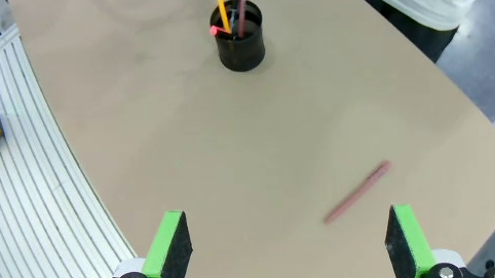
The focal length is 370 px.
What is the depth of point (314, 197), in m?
0.563
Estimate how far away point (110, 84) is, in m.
0.636
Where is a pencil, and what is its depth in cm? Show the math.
Pixel: (386, 164)
Endpoints: (326, 223), (389, 162)
Apparent size = √((389 - 326)² + (223 - 162)²) = 88 px
Physical size ≈ 13.9 cm
Depth = focal length × physical size / apparent size = 370 × 13.9 / 88 = 58.4 cm
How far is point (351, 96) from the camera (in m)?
0.622
